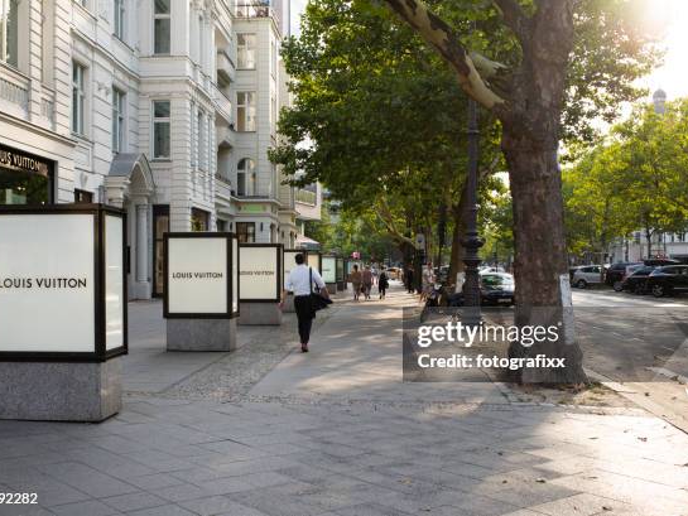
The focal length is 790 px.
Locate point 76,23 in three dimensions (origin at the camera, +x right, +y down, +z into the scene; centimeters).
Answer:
(-772, -677, 2263)

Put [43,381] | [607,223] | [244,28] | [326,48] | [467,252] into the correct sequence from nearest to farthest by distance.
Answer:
1. [43,381]
2. [467,252]
3. [326,48]
4. [244,28]
5. [607,223]

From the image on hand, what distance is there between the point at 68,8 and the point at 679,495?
67.3ft

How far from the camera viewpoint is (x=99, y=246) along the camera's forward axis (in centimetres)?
701

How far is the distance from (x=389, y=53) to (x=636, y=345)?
11885 mm

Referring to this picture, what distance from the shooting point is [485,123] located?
74.8 ft

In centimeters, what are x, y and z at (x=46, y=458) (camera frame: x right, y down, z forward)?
(-218, 147, 574)

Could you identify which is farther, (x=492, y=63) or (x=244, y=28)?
(x=244, y=28)

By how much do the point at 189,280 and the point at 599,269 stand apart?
46146mm

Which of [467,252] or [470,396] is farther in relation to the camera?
[467,252]

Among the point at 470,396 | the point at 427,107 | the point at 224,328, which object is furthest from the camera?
the point at 427,107

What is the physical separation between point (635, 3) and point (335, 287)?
22083 mm

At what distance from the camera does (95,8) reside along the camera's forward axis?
80.5 feet

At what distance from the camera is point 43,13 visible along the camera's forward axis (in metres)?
19.4

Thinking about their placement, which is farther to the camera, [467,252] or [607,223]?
[607,223]

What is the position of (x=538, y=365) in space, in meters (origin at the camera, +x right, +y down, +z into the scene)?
(2.39, 1.32, 9.73)

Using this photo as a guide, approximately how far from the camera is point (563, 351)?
974cm

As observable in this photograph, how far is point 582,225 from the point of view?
67.2m

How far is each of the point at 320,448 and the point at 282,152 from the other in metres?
20.7

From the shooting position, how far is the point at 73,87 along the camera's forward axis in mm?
23315

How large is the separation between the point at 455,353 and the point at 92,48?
1706 cm

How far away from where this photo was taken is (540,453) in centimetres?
615

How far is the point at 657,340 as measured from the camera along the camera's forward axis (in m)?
16.5
